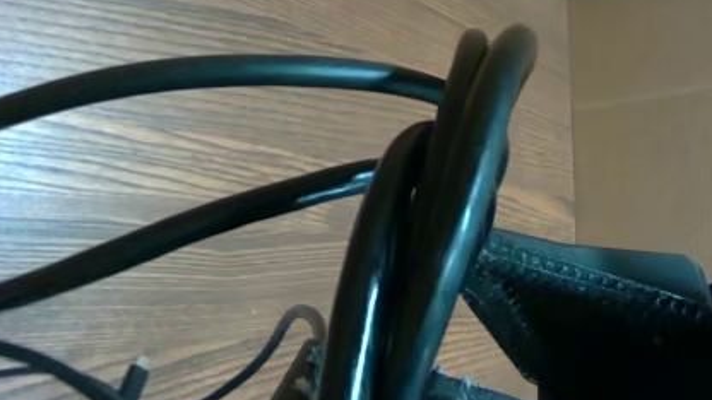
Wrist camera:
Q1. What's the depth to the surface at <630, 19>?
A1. 87 cm

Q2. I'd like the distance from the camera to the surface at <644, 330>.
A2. 17 cm

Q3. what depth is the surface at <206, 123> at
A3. 45 cm

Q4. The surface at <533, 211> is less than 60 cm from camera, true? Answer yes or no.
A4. no

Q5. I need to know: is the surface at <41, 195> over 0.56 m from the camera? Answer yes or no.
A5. no

